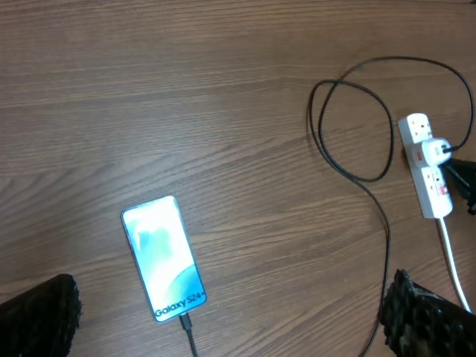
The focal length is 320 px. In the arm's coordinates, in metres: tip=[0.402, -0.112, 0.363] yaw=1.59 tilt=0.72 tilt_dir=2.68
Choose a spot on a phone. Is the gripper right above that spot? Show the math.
Phone: pixel (151, 221)
Spot straight below the gripper: (133, 246)
Offset right in the image ≈ 0.022 m
Offset up in the image ≈ 0.034 m
Image right, in the arm's axes = (cos(yaw), sin(yaw)) = (cos(1.59), sin(1.59)) = (-0.019, 1.000)
Image up, in the arm's axes = (-sin(yaw), cos(yaw)) = (-1.000, -0.019)
Move = offset right · image right + offset up · image up = 0.022 · (-0.019, 1.000) + 0.034 · (-1.000, -0.019) = (-0.034, 0.021) m
New position = tip + move = (0.402, -0.112) + (-0.034, 0.021) = (0.368, -0.091) m
Distance to move = √((-0.034)² + 0.021²) = 0.040 m
Lined up (within 0.02 m)? 0.040 ≥ 0.02, so no
